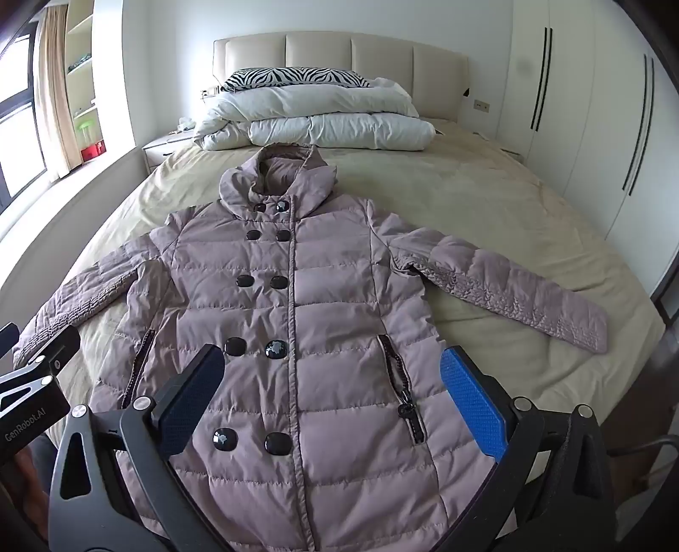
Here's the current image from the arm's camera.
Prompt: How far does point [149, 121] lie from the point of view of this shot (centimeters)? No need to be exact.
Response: 141 centimeters.

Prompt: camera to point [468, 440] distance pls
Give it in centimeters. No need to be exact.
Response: 21 centimeters.

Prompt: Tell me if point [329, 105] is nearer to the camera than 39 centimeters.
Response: No.

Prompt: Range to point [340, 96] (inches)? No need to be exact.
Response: 32 inches.

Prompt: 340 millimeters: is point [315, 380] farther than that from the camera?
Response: No.

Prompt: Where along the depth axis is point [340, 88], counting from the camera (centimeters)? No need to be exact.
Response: 81 centimeters.

